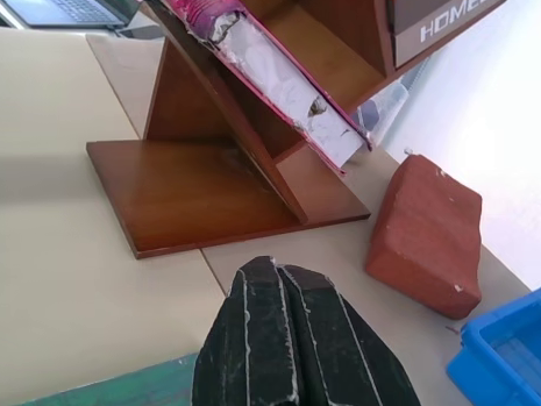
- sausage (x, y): Not found.
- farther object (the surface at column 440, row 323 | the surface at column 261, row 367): The surface at column 440, row 323.
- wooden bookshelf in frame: Yes.
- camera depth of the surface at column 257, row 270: 79mm.
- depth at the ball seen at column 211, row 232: Can't see any ball.
